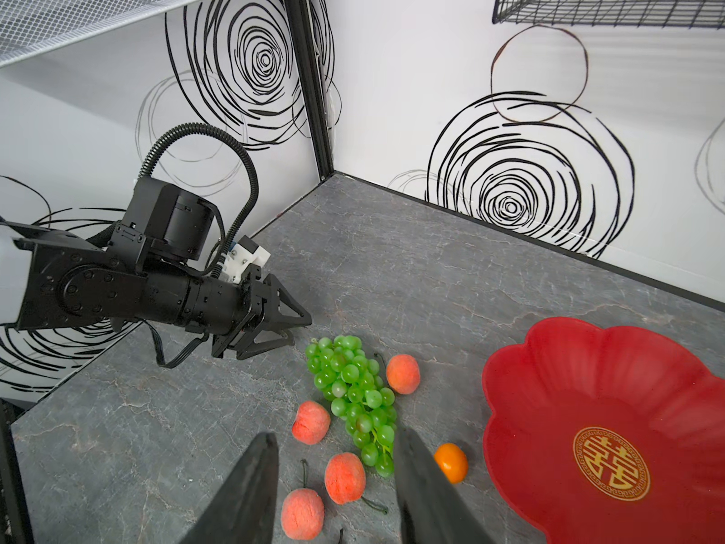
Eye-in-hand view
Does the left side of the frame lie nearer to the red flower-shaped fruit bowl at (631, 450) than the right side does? No.
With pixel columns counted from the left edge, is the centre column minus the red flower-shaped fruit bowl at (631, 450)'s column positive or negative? Negative.
